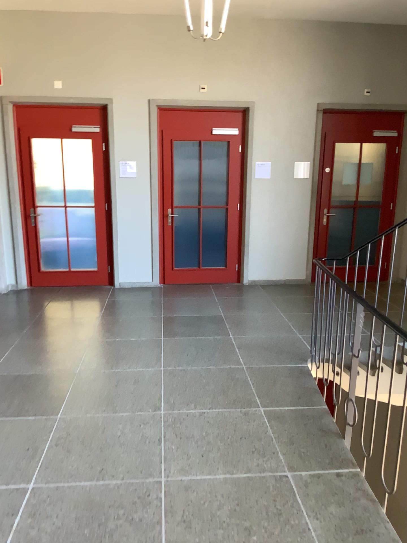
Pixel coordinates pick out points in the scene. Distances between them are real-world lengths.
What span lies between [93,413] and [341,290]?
6.19ft

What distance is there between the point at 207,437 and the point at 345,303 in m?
1.26

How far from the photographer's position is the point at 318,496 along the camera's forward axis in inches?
90.3

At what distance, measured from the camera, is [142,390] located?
3.35 metres

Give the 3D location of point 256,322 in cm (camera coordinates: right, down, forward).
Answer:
(58, 61, 484)

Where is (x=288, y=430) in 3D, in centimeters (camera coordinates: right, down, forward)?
(55, 105, 285)

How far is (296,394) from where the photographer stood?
329cm

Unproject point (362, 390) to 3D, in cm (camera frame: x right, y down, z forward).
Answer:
(88, 69, 246)

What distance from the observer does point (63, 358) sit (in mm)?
3885

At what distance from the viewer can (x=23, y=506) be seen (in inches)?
86.1

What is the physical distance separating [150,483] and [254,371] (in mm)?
1524

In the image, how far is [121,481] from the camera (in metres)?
2.37

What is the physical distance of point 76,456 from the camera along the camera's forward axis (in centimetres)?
258

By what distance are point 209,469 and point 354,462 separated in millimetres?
826

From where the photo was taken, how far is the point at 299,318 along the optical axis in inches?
196

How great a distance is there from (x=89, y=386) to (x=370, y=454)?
2.04m

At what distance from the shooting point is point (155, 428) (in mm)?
2855
